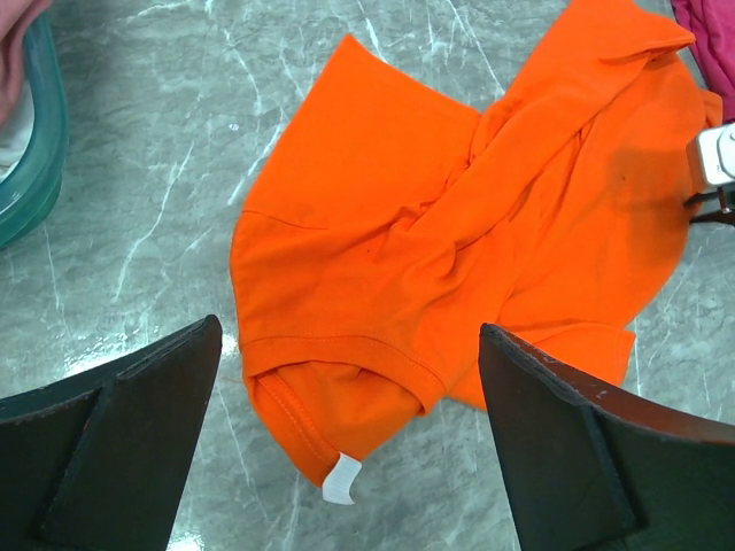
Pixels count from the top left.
Comparing how far the white label located at <340, 479> and point <194, 443> are from the camera, the farther is the white label located at <340, 479>.
The depth of point <505, 292> minus the depth of point <24, 95> comes out to 9 cm.
Of point <85, 55> and point <519, 401>, the lower depth value goes to point <519, 401>.
The Euclidean distance from point <93, 201> to the white label located at <340, 479> measures 25 cm.
Seen from the camera, point <391, 354> lies at a depth of 30 cm.
Along the camera's viewing axis, point <93, 201> is 31 cm out.
The distance from point <519, 401> to point <85, 55> is 40 cm.
